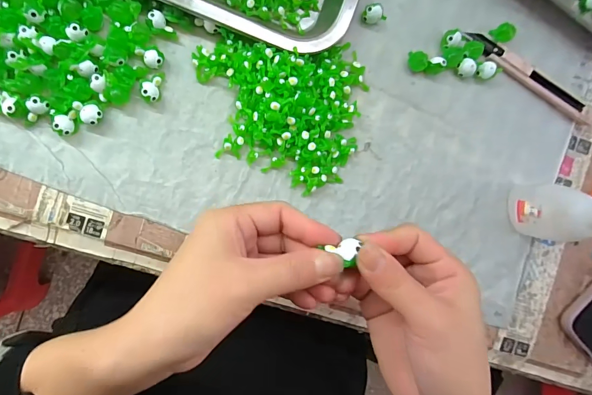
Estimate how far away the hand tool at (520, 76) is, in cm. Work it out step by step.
Opposite edges: (464, 32), (589, 121)
Actual span across the line of sight ≈ 13.4 cm
Span in pixels = √((589 - 464)² + (121 - 32)²) = 153 px
Focal length ≈ 350 px
Depth = focal length × actual span / span in pixels = 350 × 13.4 / 153 = 30.7 cm
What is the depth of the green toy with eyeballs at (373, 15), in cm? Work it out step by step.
Opposite edges: (361, 16), (386, 16)
Actual span across the line of sight ≈ 2.0 cm
Span in pixels = 386 - 361 = 25 px
Depth = focal length × actual span / span in pixels = 350 × 2.0 / 25 = 28.0 cm
